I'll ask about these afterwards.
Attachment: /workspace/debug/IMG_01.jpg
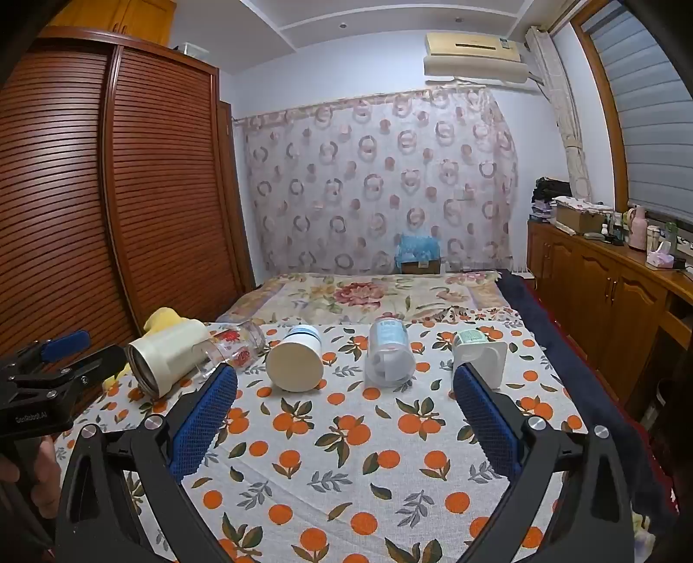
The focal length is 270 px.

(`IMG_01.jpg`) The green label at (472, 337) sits 0.291m from the camera.
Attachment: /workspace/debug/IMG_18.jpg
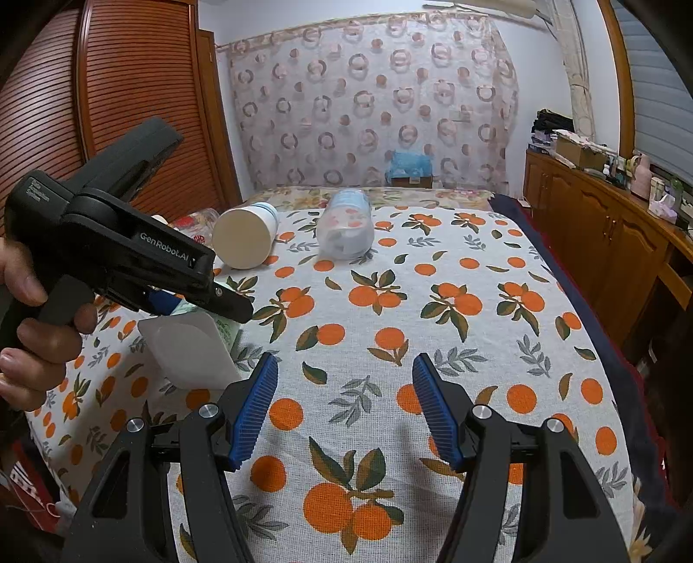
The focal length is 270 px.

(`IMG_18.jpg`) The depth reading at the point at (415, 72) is 1.432m.
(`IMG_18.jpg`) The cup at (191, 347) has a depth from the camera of 0.140m.
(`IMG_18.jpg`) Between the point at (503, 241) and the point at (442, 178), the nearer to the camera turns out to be the point at (503, 241).
